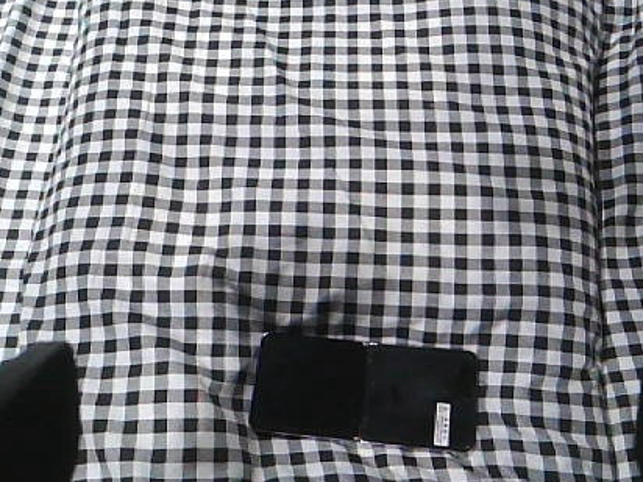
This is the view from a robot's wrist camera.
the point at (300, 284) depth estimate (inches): 23.8
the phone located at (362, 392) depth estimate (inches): 23.2
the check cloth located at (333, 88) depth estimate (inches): 26.0
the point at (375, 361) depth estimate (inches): 23.5
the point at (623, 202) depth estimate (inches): 27.1
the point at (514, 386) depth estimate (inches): 22.6
